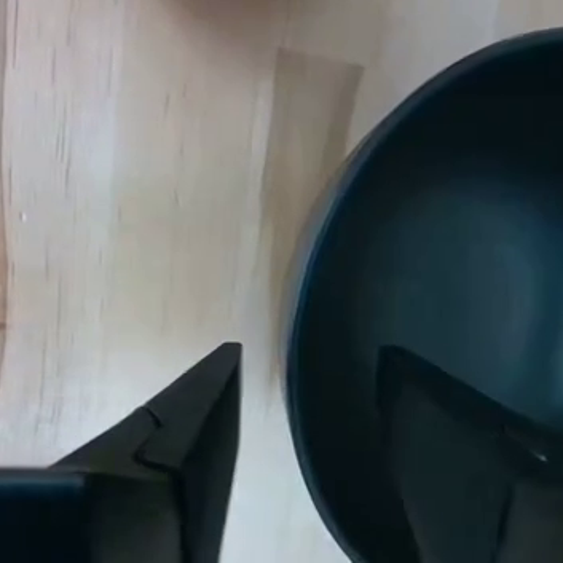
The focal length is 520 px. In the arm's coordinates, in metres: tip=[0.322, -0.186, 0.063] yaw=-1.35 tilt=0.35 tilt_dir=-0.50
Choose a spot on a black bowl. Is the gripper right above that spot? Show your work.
Black bowl: at (546, 246)
Spot straight below the gripper: (249, 315)
Offset right in the image: about 0.106 m
Offset up in the image: about 0.024 m
Image right, in the arm's axes = (cos(yaw), sin(yaw)) = (cos(-1.35), sin(-1.35)) = (0.219, -0.976)
Image up, in the arm's axes = (-sin(yaw), cos(yaw)) = (0.976, 0.219)
Move = offset right * image right + offset up * image up = 0.106 * (0.219, -0.976) + 0.024 * (0.976, 0.219) = (0.047, -0.098) m
Goal = tip + move = (0.322, -0.186) + (0.047, -0.098) = (0.369, -0.284) m
Length of the move = sqrt(0.047^2 + (-0.098)^2) = 0.109 m
Lined up (within 0.02 m)? 0.109 >= 0.02, so no
